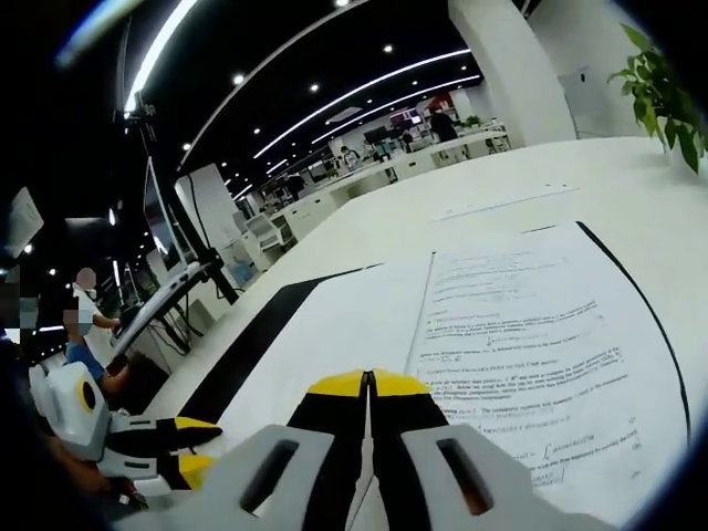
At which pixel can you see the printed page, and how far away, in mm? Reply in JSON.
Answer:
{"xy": [532, 332], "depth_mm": 116}

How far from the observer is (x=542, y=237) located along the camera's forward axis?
18.7 centimetres

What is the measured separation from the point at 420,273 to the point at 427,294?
40 millimetres

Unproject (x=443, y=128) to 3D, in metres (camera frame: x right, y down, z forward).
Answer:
(1.481, -2.649, 3.582)

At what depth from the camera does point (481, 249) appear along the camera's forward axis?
0.735 ft

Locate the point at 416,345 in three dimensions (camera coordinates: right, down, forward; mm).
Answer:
(38, 54, 160)

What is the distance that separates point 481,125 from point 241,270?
5714mm

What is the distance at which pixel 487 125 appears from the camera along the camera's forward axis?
12.714 feet

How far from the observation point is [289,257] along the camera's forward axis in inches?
24.19

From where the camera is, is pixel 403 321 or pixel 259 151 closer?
pixel 403 321

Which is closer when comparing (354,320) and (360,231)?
(354,320)

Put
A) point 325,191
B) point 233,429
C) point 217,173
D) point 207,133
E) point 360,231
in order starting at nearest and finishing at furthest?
point 233,429 → point 360,231 → point 325,191 → point 207,133 → point 217,173

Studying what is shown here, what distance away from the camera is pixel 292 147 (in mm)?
5244

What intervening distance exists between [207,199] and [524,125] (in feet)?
17.171

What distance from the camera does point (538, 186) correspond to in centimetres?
31.7

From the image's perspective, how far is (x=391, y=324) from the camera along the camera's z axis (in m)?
0.195

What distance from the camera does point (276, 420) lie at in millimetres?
148

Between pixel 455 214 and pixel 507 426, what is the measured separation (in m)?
0.347
